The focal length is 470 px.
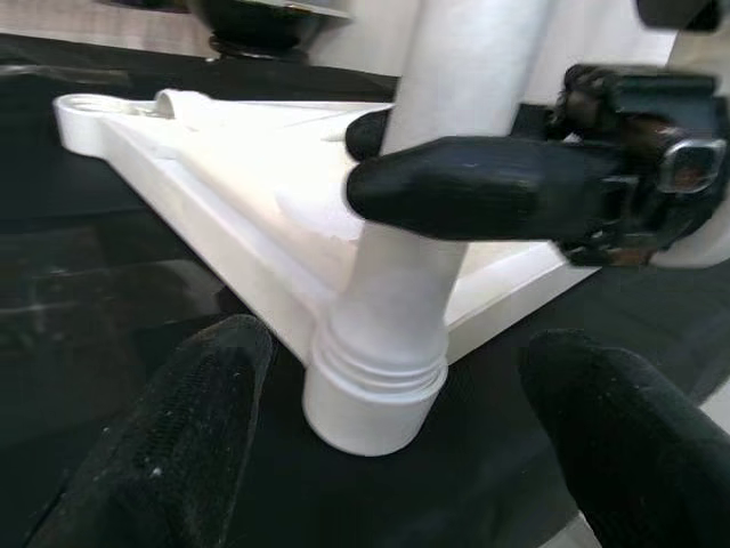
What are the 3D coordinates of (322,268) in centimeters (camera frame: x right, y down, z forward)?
(-2.1, -0.4, 21.5)

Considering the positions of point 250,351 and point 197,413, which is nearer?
point 197,413

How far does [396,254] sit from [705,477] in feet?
0.299

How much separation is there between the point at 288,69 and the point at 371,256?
683 mm

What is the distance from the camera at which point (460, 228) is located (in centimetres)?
10.2

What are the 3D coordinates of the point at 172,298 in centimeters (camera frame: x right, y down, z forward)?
(-9.6, 1.0, 22.4)

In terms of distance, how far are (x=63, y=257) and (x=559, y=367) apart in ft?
0.800

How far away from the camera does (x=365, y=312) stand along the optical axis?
15.0 cm

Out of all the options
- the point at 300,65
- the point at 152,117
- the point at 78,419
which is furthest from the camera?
the point at 300,65

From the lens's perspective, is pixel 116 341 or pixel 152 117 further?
pixel 152 117

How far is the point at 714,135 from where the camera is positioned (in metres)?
0.101

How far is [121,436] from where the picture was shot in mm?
61

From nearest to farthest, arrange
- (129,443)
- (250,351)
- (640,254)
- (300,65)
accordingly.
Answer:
1. (129,443)
2. (250,351)
3. (640,254)
4. (300,65)

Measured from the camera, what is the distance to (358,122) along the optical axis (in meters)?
0.166

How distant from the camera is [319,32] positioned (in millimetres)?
1132

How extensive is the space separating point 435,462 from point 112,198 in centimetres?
25.7

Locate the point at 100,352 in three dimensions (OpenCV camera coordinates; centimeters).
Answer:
(-10.9, 3.0, 18.6)

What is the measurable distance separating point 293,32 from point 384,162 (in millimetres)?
1067

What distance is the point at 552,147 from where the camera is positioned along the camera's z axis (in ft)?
0.337

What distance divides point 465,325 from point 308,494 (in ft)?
0.338

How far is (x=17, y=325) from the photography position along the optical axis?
0.619ft

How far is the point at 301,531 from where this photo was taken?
14.2cm

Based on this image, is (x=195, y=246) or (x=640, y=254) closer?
(x=640, y=254)
